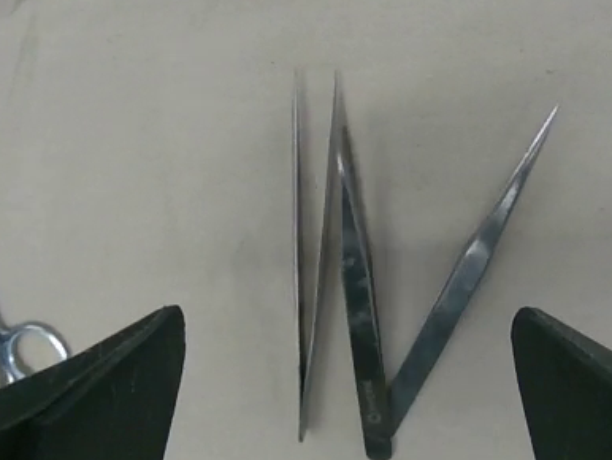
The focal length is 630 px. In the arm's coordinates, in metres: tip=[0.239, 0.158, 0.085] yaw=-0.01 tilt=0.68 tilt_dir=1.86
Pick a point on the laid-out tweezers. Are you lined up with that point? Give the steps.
Laid-out tweezers: pixel (384, 405)
Where the gripper would land if it went straight down: (395, 260)
Offset right in the picture ≈ -0.003 m
Offset up in the picture ≈ -0.054 m
Picture right, in the arm's axes = (cos(yaw), sin(yaw)) = (cos(-0.01), sin(-0.01)) = (1.000, -0.010)
Picture up, in the arm's axes = (-sin(yaw), cos(yaw)) = (0.010, 1.000)
Move = offset right * picture right + offset up * picture up = -0.003 * (1.000, -0.010) + (-0.054) * (0.010, 1.000) = (-0.004, -0.054) m
Target = tip + move = (0.239, 0.158) + (-0.004, -0.054) = (0.235, 0.104) m
Distance to move = sqrt((-0.004)^2 + (-0.054)^2) = 0.054 m
Lined up (within 0.02 m)? 0.054 >= 0.02, so no
